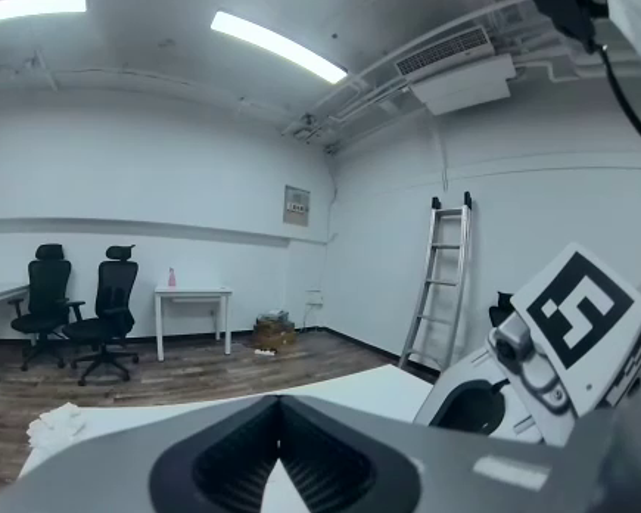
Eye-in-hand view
I need the actual distance from pixel 205,319 to pixel 386,158, not the on-screen one.
291cm
I need the actual distance from pixel 153,417 to pixel 401,243, not the on-screen one.
255cm
I need the actual distance from pixel 140,353 to pixel 186,356, not the on-screen one.
49cm
How far does the camera sit from pixel 140,353?
160cm
